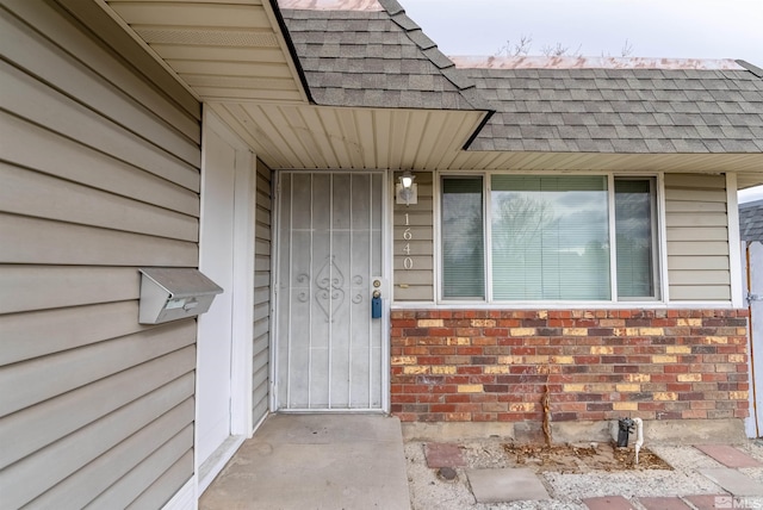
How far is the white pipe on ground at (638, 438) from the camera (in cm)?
322.1
